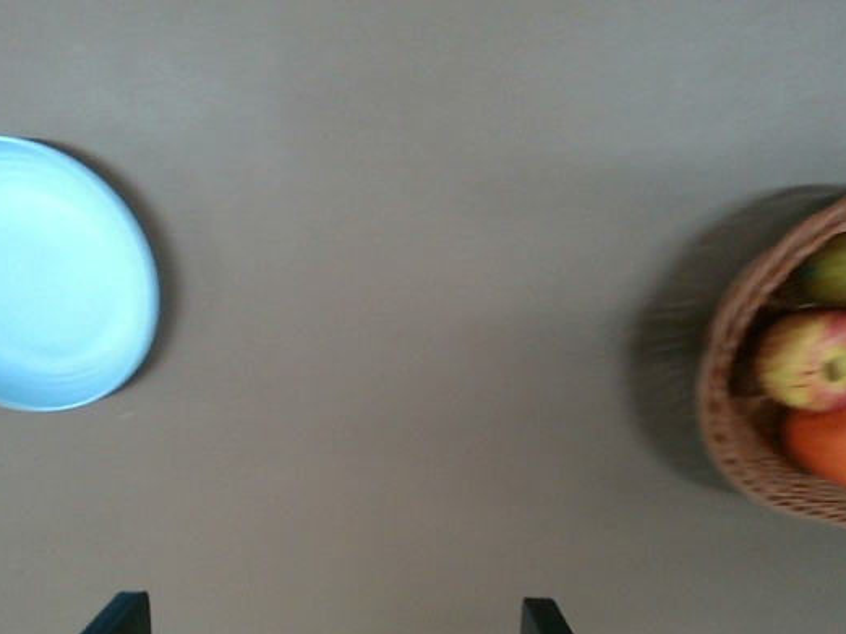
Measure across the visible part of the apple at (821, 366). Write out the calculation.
Physical size ≈ 6.6 cm
Endpoints: (821, 312), (821, 412)
Size in the image = 412 − 312 = 100 px
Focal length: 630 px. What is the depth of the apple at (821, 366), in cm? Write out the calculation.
Distance from the camera = focal length × physical size ÷ size in the image = 630 × 6.6 ÷ 100 = 41.6 cm
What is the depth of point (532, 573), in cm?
56.1
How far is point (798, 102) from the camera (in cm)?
41.5
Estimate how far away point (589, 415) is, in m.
0.503
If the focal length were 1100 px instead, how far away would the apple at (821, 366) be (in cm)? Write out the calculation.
Distance from the camera = focal length × physical size ÷ size in the image = 1100 × 6.6 ÷ 100 = 72.6 cm
